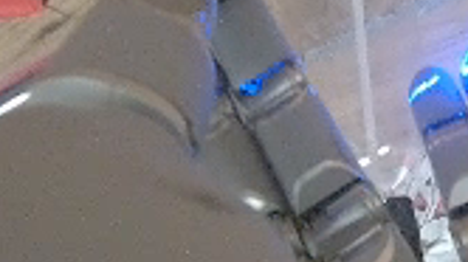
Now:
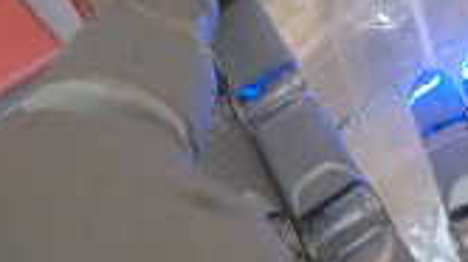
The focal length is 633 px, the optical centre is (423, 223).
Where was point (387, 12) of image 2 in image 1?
out of view
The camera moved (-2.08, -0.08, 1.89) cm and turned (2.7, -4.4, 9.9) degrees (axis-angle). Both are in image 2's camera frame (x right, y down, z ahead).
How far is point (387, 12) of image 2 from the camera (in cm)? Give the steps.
Match in image 1: out of view, so can't triangulate
Estimated depth ≈ 27.6 cm
